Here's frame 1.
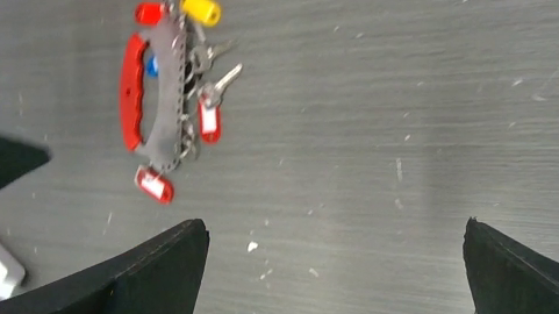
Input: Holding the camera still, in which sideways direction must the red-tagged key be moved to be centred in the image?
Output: right
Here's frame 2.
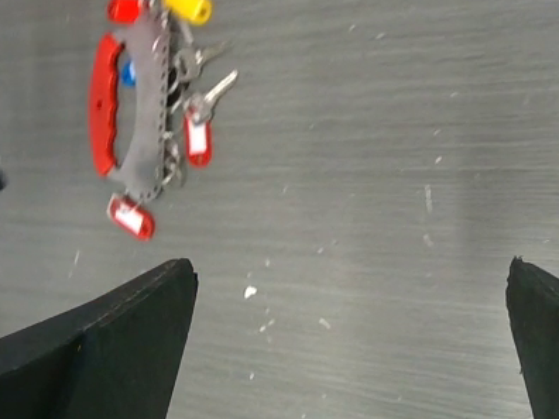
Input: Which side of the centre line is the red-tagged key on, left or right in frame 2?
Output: left
